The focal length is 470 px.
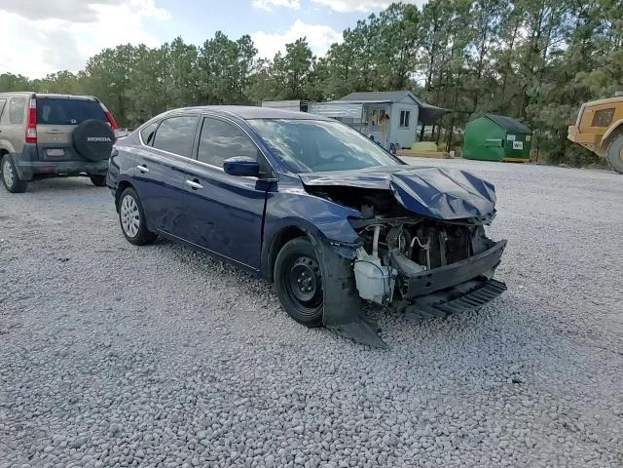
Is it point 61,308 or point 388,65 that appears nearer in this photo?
point 61,308

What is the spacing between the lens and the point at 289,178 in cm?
372

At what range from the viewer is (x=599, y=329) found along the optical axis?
12.4 feet

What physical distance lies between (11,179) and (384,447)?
9116mm

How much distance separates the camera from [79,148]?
8.63 meters

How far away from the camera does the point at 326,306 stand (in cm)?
334

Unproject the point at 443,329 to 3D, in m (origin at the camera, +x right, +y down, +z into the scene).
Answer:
(1.05, 0.76, 3.71)

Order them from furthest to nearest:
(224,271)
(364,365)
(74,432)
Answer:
(224,271)
(364,365)
(74,432)

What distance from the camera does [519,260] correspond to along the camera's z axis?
554 centimetres

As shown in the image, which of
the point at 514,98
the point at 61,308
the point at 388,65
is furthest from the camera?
the point at 388,65

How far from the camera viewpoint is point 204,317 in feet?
12.4

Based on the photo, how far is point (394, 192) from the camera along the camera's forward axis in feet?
10.8

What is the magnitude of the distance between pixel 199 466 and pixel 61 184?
967 cm

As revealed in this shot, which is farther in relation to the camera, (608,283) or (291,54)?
(291,54)

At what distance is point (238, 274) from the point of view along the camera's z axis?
4.76 m

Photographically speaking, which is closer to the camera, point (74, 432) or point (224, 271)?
point (74, 432)

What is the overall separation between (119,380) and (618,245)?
21.2ft

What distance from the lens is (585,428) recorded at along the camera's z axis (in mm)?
2551

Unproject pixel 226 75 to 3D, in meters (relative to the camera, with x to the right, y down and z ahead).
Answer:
(-10.12, -18.79, 55.31)

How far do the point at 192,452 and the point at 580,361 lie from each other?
2677mm

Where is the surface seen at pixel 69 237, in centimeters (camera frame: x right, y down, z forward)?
(-312, 4, 601)

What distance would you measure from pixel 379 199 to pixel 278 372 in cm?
145

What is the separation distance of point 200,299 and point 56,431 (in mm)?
1819
